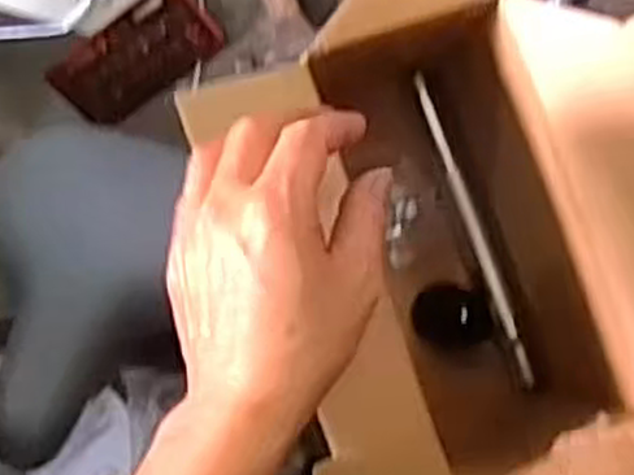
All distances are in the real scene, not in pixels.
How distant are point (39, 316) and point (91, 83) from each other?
0.195m

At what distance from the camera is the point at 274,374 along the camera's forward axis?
399 millimetres

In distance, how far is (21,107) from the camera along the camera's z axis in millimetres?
835

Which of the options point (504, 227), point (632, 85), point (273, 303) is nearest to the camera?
point (273, 303)

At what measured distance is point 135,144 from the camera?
2.366 feet

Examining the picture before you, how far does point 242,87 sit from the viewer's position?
541 mm

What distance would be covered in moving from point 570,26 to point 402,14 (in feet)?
0.299

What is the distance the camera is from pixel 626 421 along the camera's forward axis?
1.869 ft

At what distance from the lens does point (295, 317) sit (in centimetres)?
40.0

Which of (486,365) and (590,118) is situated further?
(486,365)

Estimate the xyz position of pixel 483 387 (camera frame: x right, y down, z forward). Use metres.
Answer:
(0.124, 0.112, 0.750)

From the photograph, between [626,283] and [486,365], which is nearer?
[626,283]

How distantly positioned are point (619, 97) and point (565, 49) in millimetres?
40

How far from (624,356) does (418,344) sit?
0.196 m

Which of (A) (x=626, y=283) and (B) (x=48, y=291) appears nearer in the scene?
(A) (x=626, y=283)

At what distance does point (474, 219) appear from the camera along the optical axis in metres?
0.744

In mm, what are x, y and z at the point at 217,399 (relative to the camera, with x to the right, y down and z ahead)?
(-40, 65, 404)

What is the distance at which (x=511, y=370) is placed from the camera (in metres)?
0.750

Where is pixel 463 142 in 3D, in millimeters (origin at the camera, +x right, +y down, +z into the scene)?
(108, -70, 737)

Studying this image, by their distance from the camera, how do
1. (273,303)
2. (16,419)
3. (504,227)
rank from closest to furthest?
(273,303)
(16,419)
(504,227)

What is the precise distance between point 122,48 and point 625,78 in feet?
1.303

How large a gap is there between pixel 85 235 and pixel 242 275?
0.320 meters

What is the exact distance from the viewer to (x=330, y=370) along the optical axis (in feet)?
1.353
